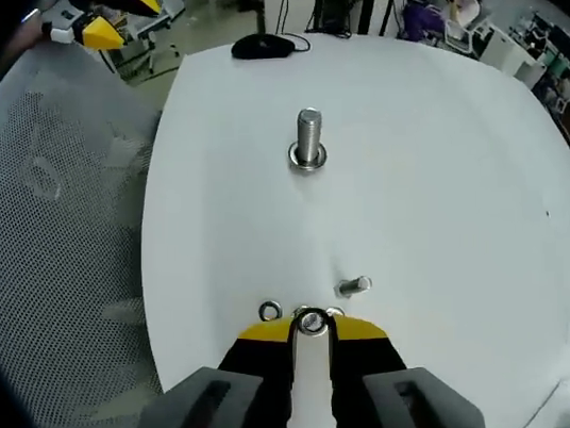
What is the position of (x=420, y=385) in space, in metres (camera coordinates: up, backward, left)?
(-0.049, -0.041, -0.037)

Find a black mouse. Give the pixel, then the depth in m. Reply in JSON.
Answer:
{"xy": [263, 46], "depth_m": 0.300}

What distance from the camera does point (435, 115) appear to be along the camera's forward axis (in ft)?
0.830

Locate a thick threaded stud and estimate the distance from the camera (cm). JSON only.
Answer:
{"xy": [308, 134], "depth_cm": 17.6}

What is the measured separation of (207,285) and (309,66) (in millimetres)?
337

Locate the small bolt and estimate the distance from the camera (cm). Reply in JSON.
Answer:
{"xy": [353, 285], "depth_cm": 13.5}

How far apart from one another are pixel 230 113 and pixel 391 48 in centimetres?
37.4

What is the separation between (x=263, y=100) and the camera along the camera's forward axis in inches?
10.61

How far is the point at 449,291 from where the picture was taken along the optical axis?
164 mm

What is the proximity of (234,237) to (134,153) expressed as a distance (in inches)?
8.48

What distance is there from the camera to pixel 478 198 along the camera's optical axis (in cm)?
19.9

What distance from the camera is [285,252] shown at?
7.52 inches

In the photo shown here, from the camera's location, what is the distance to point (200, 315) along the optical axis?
0.173m

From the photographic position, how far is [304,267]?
0.185m

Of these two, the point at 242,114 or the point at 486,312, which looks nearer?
the point at 486,312

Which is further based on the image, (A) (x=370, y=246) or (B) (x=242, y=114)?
(B) (x=242, y=114)

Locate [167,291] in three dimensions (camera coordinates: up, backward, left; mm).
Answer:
(-71, -182, 112)

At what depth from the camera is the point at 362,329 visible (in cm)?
8.4

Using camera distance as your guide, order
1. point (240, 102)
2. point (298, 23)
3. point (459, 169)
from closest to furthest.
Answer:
point (459, 169)
point (240, 102)
point (298, 23)

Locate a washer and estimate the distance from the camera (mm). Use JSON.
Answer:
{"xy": [308, 161], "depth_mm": 207}

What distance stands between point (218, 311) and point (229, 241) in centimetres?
6.4
